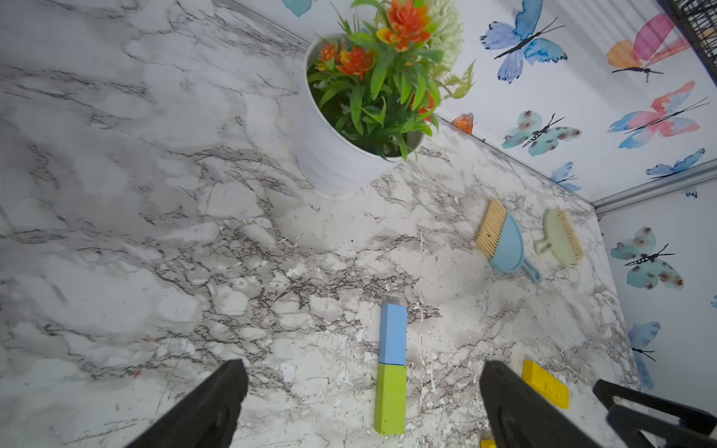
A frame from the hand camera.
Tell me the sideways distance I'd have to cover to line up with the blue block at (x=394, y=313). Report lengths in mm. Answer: Lining my fingers up with the blue block at (x=394, y=313) takes a sideways move of 39 millimeters right.
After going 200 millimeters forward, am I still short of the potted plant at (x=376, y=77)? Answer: No.
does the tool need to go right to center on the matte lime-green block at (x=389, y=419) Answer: Yes.
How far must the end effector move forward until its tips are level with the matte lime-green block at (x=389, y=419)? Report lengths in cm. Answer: Moving straight along its axis, the tool tip reaches the level of the matte lime-green block at (x=389, y=419) after 8.8 centimeters.
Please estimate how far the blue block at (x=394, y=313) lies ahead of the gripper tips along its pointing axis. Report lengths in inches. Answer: Along the tool axis, the blue block at (x=394, y=313) sits beyond the tool tip by 6.4 inches.
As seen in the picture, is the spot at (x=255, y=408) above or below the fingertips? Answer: The spot at (x=255, y=408) appears below the fingertips in the picture.
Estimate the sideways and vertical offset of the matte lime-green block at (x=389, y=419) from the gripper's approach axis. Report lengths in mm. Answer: The in-plane displacement from the gripper axis to the matte lime-green block at (x=389, y=419) amounts to 29 millimeters right and 197 millimeters down.
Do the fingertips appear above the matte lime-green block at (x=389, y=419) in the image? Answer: Yes.
